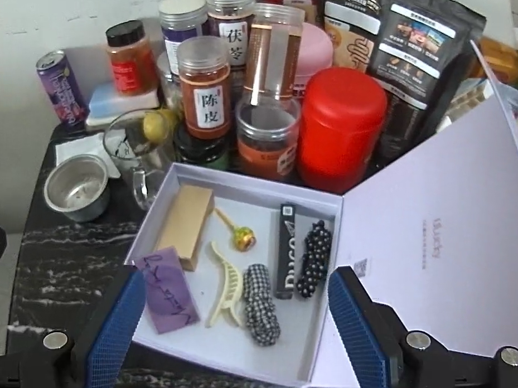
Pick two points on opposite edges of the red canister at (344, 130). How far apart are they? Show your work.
Physical size ≈ 9.7 cm
Edges: (300, 120), (378, 139)
Apparent size = √((378 − 300)² + (139 − 120)²) = 80 px
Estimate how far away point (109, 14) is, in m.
0.46
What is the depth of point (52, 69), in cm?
46.9
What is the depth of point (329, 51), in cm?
41.9
